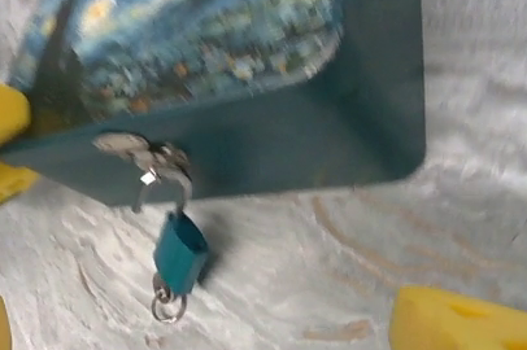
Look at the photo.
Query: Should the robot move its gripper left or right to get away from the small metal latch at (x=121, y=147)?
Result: right
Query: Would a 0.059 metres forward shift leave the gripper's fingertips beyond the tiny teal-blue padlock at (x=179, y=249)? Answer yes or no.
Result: no
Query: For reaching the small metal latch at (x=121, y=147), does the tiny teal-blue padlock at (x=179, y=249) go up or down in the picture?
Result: up
